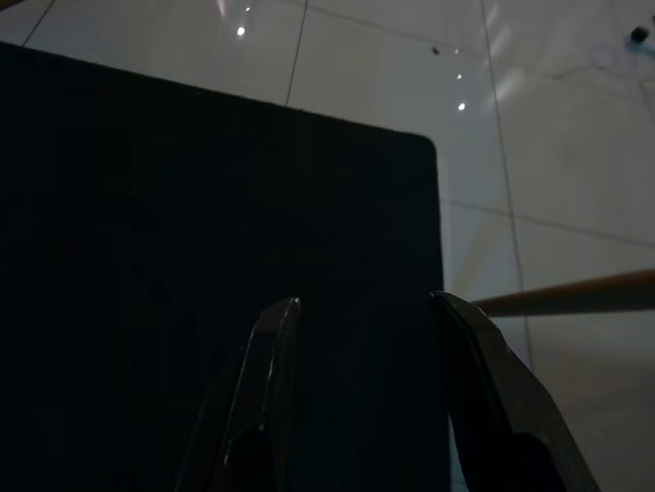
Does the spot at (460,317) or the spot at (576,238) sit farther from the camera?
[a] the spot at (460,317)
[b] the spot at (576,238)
[b]
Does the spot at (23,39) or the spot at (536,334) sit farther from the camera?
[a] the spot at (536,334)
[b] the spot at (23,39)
[b]
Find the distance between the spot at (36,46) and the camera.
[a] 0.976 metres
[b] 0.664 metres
[a]
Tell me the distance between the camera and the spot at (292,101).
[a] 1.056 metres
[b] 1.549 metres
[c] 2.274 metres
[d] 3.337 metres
[a]
